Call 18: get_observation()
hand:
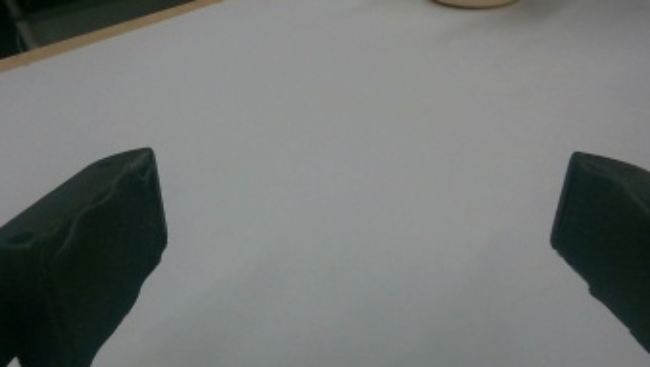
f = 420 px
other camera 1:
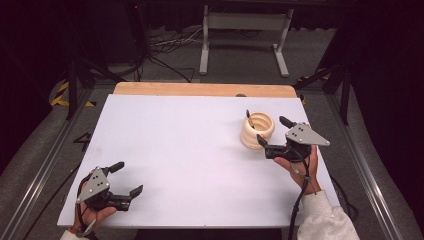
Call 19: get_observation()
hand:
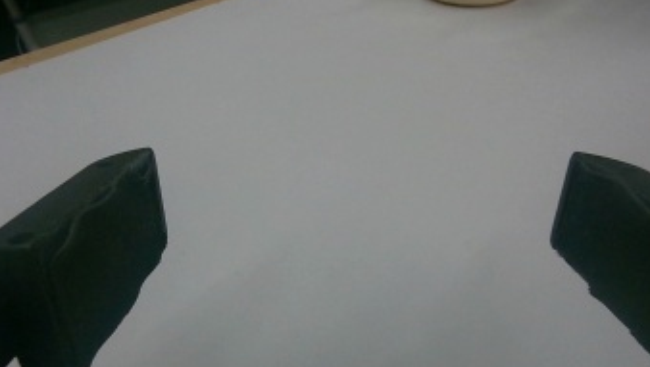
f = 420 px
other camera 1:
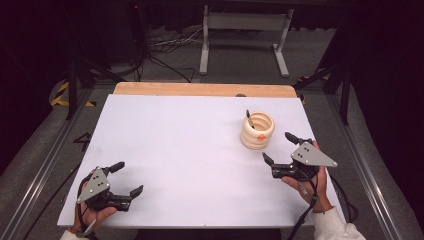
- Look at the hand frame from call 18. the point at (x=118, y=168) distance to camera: 7.9 centimeters
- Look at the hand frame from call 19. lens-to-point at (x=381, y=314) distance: 15.6 centimeters
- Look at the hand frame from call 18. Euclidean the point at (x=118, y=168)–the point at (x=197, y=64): 28.8 centimeters
